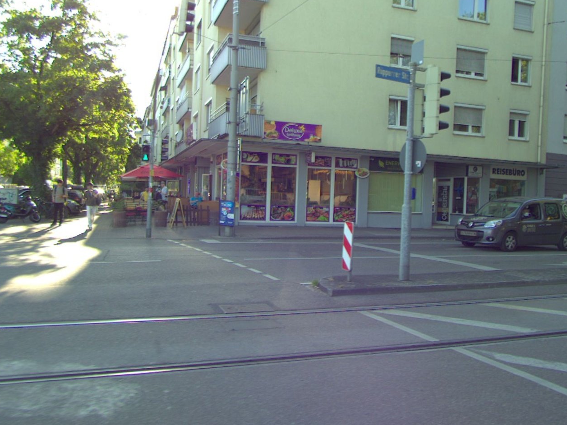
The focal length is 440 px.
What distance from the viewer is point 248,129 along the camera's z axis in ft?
59.9

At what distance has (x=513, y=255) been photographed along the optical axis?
12754 millimetres

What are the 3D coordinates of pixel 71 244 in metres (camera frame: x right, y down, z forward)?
(-5.37, 0.79, 10.89)

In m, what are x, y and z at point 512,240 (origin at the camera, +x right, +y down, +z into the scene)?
(7.36, 0.86, 15.05)

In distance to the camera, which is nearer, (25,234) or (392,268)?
(392,268)

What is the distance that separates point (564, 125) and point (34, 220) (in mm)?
27399

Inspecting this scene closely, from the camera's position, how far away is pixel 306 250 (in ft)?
39.0

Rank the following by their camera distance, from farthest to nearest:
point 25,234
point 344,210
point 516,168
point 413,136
point 516,168 → point 344,210 → point 25,234 → point 413,136

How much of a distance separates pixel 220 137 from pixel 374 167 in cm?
733

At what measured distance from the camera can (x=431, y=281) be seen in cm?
751

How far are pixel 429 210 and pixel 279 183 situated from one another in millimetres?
8521

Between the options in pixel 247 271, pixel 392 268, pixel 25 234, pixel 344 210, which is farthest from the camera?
pixel 344 210

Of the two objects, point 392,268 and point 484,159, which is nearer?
point 392,268

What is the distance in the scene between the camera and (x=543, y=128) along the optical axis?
991 inches

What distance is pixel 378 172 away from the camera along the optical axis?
21.7 m

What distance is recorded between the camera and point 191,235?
15034mm

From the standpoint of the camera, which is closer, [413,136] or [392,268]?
[413,136]

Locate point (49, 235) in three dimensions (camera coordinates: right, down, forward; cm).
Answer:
(-708, 68, 1296)

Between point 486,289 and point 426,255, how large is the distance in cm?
441

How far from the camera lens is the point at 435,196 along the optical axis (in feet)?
81.4

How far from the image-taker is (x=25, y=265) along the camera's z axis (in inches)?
306

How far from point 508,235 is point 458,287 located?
866 centimetres

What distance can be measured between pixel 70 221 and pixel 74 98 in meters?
5.09
